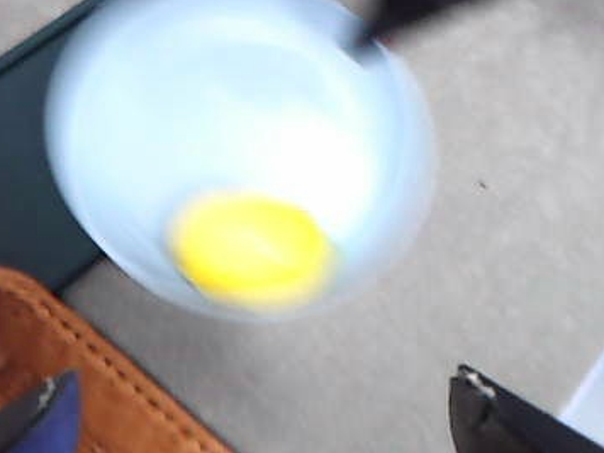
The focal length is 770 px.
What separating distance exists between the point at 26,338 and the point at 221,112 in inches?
6.79

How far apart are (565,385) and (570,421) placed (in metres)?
0.021

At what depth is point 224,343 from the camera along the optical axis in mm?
473

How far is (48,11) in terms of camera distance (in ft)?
1.879

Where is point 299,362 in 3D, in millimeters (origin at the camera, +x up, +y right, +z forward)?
(-84, -2, 473)

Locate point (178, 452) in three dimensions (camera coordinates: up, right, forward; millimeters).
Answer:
(-116, -63, 392)

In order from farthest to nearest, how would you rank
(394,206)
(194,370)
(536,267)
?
1. (536,267)
2. (194,370)
3. (394,206)

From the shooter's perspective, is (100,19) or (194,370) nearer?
(194,370)

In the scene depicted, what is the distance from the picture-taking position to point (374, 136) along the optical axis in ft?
1.251

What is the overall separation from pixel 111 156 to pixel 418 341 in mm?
236

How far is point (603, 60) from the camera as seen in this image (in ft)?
1.983

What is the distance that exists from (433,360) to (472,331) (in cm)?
3.3

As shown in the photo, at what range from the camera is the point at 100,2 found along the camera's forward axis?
0.575 metres

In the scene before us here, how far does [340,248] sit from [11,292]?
0.184m

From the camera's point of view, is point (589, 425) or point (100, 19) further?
point (100, 19)

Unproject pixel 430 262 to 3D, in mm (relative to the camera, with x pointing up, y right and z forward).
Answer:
(-24, 85, 513)

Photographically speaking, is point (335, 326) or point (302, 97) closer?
point (302, 97)

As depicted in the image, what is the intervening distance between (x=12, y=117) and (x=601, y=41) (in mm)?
444

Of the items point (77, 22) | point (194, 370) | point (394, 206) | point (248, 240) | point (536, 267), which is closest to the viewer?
point (248, 240)

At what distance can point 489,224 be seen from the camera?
1.738 feet

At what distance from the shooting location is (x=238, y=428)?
45.1 centimetres

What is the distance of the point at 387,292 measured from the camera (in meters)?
0.500

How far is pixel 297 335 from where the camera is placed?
48.0 centimetres
